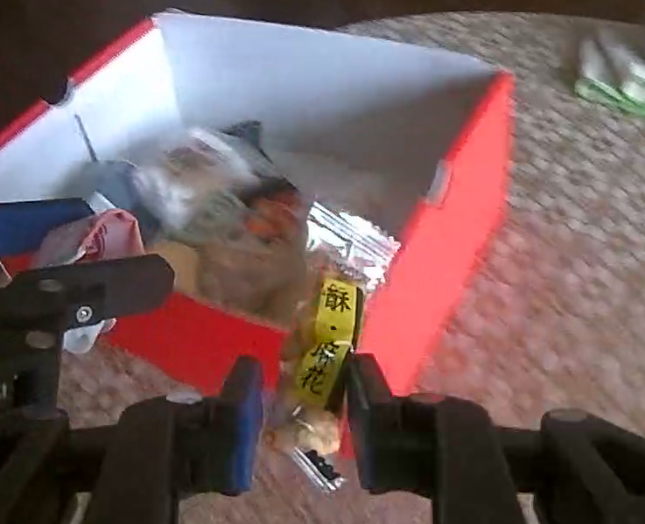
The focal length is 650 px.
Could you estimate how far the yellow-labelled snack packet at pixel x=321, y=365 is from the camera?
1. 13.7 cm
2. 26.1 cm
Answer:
1
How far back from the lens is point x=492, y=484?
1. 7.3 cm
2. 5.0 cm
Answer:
1
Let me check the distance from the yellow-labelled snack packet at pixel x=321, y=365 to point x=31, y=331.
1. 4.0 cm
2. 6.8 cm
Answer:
2
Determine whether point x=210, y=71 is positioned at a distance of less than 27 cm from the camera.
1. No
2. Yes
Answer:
1
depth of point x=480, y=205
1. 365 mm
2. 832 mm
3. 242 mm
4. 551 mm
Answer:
1
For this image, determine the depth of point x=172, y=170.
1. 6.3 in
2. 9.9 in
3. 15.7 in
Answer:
3
